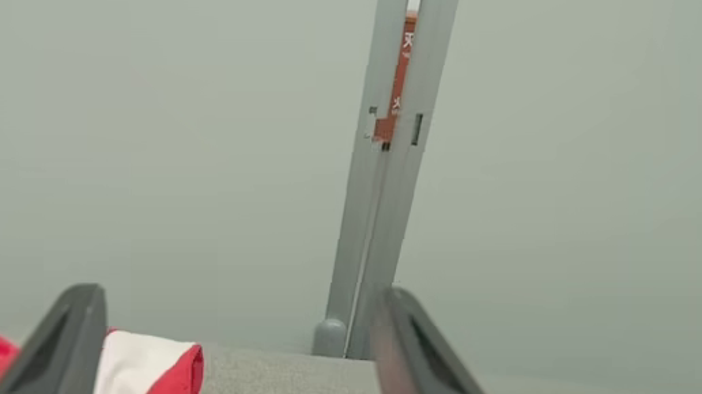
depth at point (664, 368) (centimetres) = 94.3
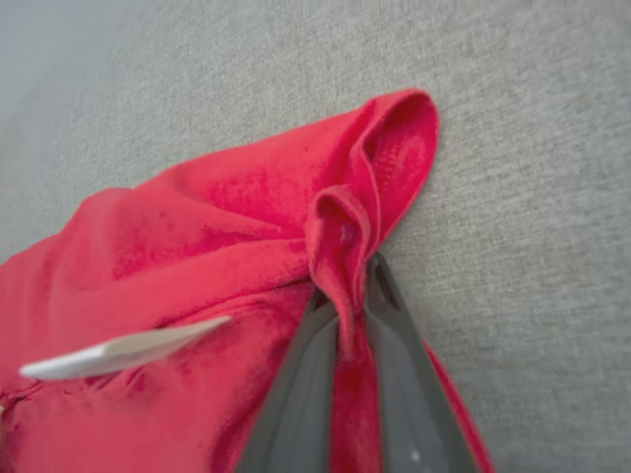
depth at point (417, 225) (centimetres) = 9.6
